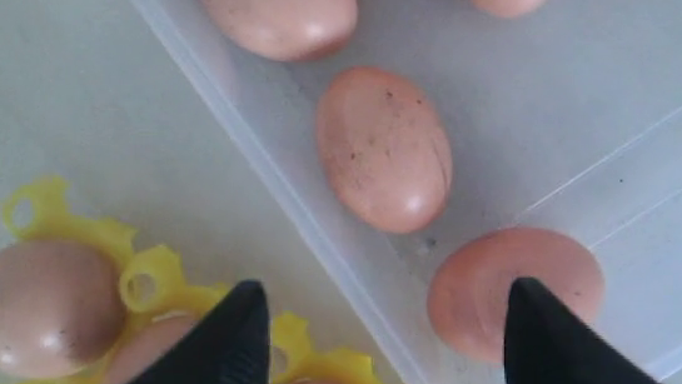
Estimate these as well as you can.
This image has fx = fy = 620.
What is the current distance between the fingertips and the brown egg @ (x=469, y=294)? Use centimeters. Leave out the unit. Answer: 8.1
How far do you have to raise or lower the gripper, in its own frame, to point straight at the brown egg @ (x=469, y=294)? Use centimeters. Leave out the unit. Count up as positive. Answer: -3.7
